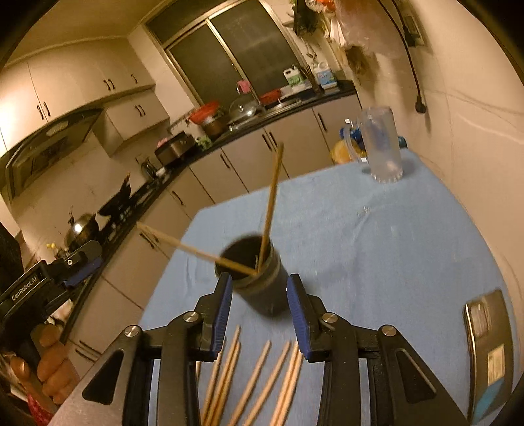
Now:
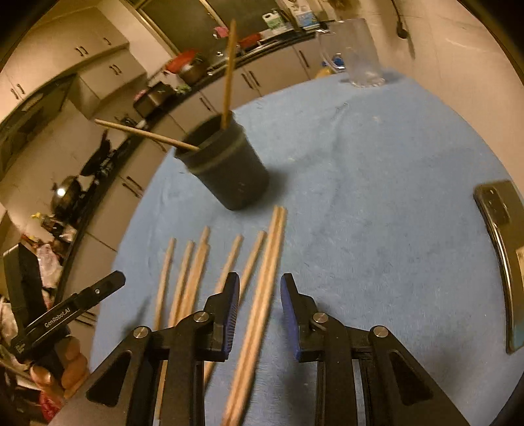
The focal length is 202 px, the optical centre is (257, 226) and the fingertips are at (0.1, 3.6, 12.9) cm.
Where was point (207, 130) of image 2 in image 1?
[243, 246]
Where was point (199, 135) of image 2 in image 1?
[236, 250]
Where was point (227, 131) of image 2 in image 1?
[269, 265]
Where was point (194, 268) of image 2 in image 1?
[227, 362]
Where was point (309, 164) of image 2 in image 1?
[332, 281]
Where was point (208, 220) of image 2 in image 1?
[239, 319]
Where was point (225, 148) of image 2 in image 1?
[266, 278]
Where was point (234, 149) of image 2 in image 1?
[273, 278]
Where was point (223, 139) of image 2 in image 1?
[266, 274]
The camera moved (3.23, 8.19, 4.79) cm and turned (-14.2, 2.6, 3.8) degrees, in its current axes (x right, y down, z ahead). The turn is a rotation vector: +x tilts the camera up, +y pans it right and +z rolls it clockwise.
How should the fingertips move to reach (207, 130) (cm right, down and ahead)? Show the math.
Same point in image 1: (243, 246)
Lens distortion: too large to triangulate
Estimated depth: about 22.7 cm
Right of the camera: about -6.3 cm
Down from the camera: about -12.0 cm
Offset = (right, down, depth) - fingertips = (-6.3, -12.0, 22.7) - (0.1, 3.6, 12.9) = (-6.4, -15.6, 9.8) cm
Between the fingers? no
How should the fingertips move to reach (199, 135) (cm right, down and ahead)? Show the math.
Same point in image 1: (236, 250)
Lens distortion: too large to triangulate
Estimated depth: about 22.9 cm
Right of the camera: about -7.3 cm
Down from the camera: about -11.5 cm
Offset = (right, down, depth) - fingertips = (-7.3, -11.5, 22.9) - (0.1, 3.6, 12.9) = (-7.4, -15.1, 10.0) cm
Between the fingers? no
